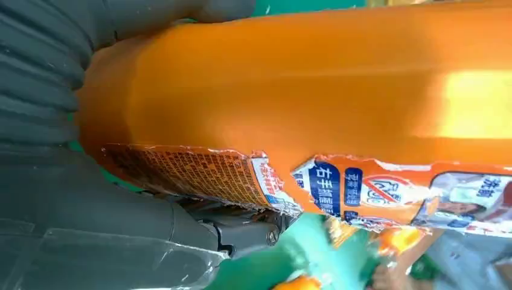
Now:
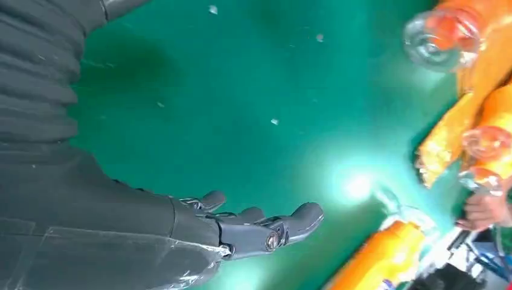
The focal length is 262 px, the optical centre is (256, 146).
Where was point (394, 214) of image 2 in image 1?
[300, 269]
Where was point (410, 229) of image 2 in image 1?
[309, 285]
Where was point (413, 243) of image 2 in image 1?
out of view
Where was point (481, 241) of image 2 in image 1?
out of view
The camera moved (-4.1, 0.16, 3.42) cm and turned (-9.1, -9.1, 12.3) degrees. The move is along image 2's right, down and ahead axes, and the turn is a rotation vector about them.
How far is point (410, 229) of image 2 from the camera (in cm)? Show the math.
In image 1: (309, 285)
Lens distortion: small
Without the rotation = (309, 285) rotated by (9.1, 9.1, -12.3) degrees = (373, 223)
Shift in x = 373 - 410 = -37 px
Pixels from centre = 373 - 256 = 117 px
Depth = (focal length * move right - pixels from centre * move ahead) / shift = (262 * (-4.1) - 117 * 3.42) / (-37) = (-1074.2 - 400.14) / (-37) = -1474.34 / (-37) = 39.8 cm
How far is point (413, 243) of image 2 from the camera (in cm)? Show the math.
In image 1: out of view, so can't triangulate
Depth: about 38.0 cm
